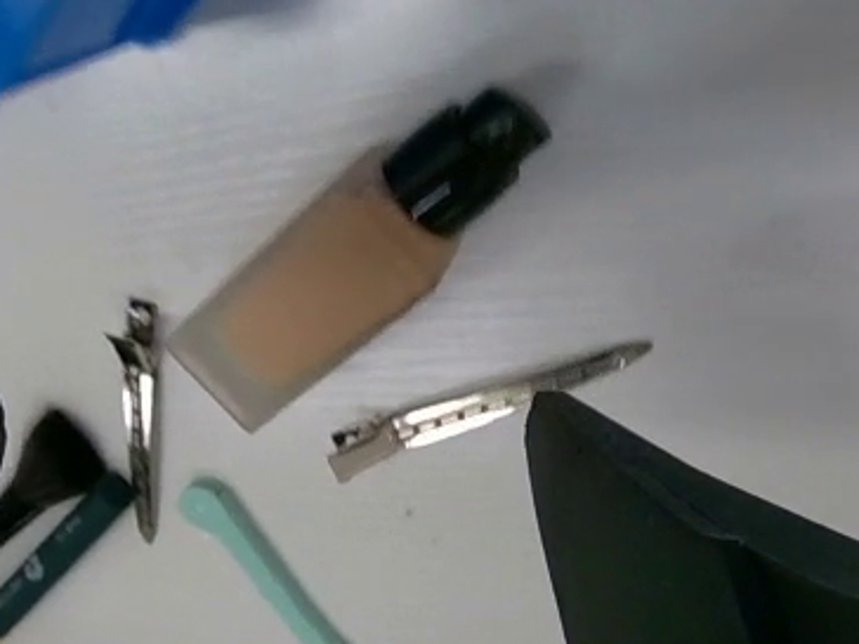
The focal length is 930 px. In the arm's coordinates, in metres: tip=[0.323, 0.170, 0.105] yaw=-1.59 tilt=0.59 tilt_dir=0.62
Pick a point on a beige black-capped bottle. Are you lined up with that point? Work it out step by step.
Beige black-capped bottle: pixel (324, 286)
Where the gripper would land: (368, 286)
Error right in the image ~ -0.010 m
Error up in the image ~ -0.001 m
Image right, in the arm's axes = (cos(yaw), sin(yaw)) = (cos(-1.59), sin(-1.59)) = (-0.019, -1.000)
Image up, in the arm's axes = (-sin(yaw), cos(yaw)) = (1.000, -0.019)
Move = error right * image right + error up * image up = -0.010 * (-0.019, -1.000) + (-0.001) * (1.000, -0.019) = (-0.001, 0.010) m
Target = tip + move = (0.323, 0.170) + (-0.001, 0.010) = (0.322, 0.180) m
Length of the move = sqrt((-0.001)**2 + 0.010**2) = 0.010 m
Lined up (within 0.02 m)? 0.010 < 0.02, so yes
